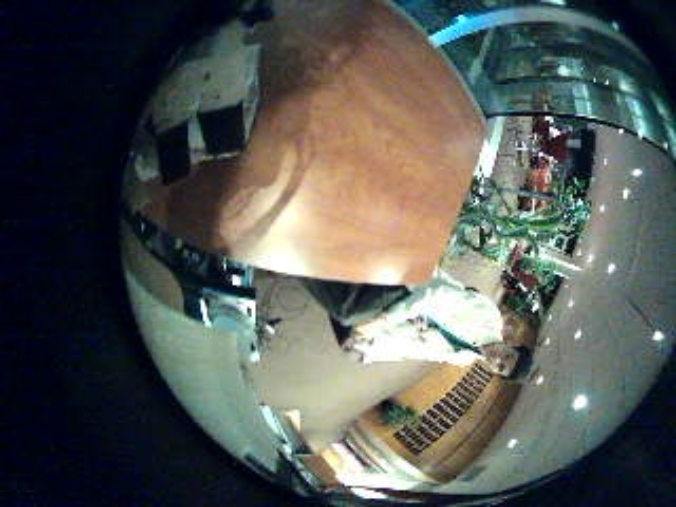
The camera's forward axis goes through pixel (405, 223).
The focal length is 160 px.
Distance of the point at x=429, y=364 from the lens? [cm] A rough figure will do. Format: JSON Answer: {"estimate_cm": 303}
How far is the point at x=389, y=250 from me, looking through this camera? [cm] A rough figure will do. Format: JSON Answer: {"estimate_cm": 36}
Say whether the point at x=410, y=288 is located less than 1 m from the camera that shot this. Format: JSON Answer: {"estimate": true}
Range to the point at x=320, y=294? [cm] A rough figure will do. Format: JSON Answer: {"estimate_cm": 60}
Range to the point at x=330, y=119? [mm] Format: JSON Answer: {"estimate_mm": 209}
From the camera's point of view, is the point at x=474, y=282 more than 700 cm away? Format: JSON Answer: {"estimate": false}
